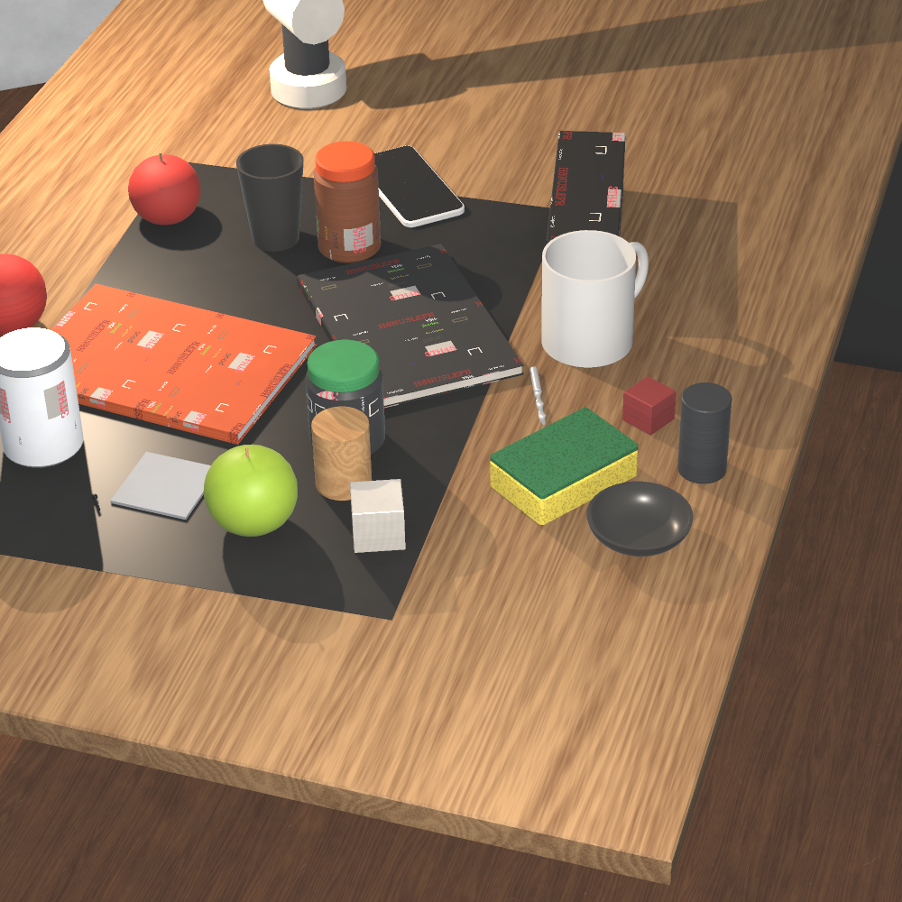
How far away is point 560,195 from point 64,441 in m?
0.573

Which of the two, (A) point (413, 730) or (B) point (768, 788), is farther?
(B) point (768, 788)

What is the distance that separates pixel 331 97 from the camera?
2.570 m

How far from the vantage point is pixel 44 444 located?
204.7 centimetres

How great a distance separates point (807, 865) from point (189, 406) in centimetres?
115.9

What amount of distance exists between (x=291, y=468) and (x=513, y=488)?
0.646ft

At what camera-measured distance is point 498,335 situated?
2.200 metres

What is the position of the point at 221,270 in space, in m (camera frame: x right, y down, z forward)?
(-0.235, -0.185, 2.317)

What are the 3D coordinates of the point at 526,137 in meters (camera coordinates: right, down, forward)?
(0.084, -0.348, 2.515)

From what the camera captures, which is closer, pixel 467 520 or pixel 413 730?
pixel 413 730

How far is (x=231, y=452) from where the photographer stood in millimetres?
1964

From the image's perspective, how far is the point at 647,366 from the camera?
2175 millimetres

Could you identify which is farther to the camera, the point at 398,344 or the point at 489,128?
the point at 489,128

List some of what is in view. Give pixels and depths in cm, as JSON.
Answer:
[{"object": "jar", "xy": [346, 384], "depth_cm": 201.0}, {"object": "tile", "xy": [163, 485], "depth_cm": 204.0}]

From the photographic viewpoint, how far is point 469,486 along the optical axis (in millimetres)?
2037

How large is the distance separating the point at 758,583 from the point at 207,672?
473 mm

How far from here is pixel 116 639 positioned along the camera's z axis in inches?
74.31

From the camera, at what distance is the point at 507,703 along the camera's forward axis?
1.821 m
